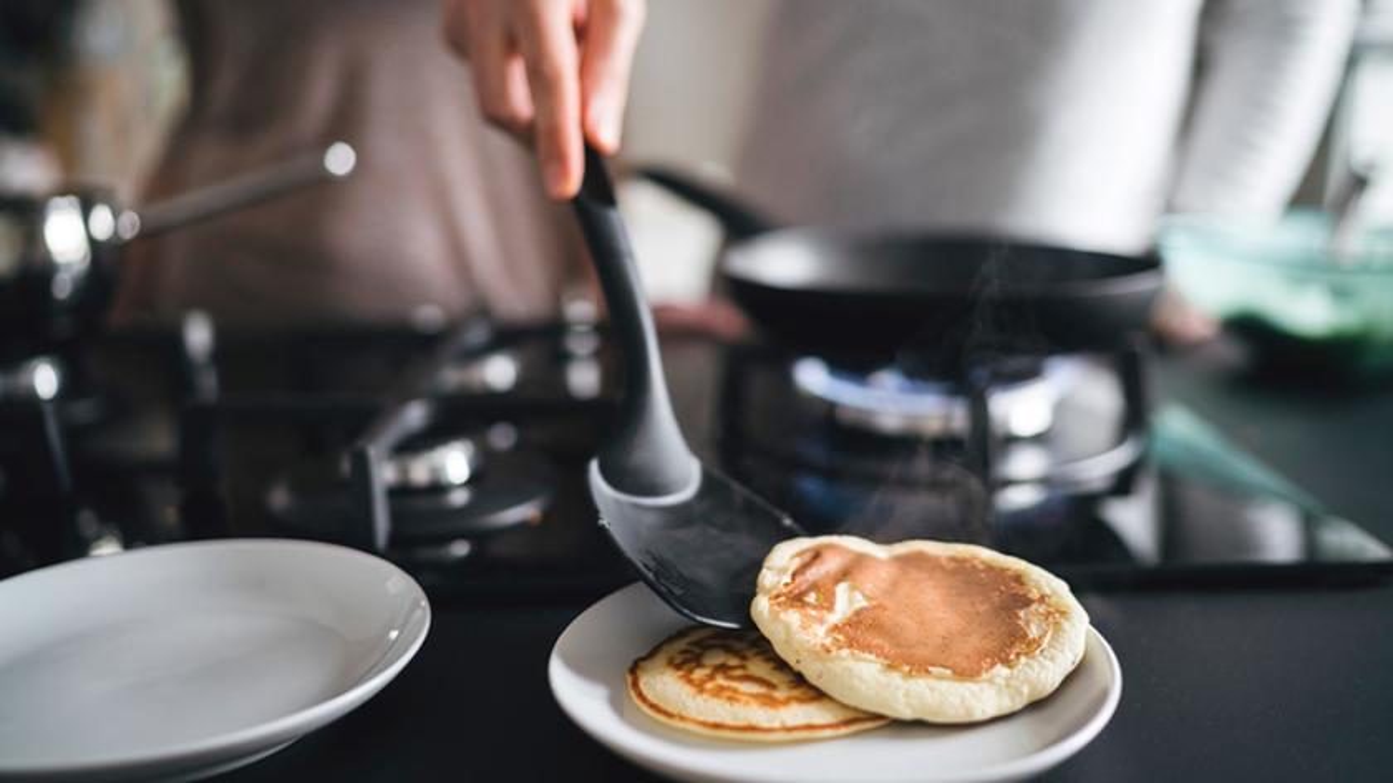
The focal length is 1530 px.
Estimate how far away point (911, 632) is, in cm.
54.3
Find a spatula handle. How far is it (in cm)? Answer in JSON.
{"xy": [632, 325], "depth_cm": 67.6}
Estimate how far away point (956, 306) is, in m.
0.737
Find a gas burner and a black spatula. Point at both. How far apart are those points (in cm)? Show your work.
Gas burner: pixel (422, 498), depth ≈ 72.3 cm
Black spatula: pixel (655, 458), depth ≈ 66.0 cm
Difference in the image plane ≈ 11.5 cm
Depth difference = 72.3 − 66.0 = 6.3 cm
Distance = √(difference in the image plane² + depth difference²) = √(11.5² + 6.3²) = 13.1 cm
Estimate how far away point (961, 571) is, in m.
0.586
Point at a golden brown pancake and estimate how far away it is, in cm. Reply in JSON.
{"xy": [917, 626], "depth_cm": 54.8}
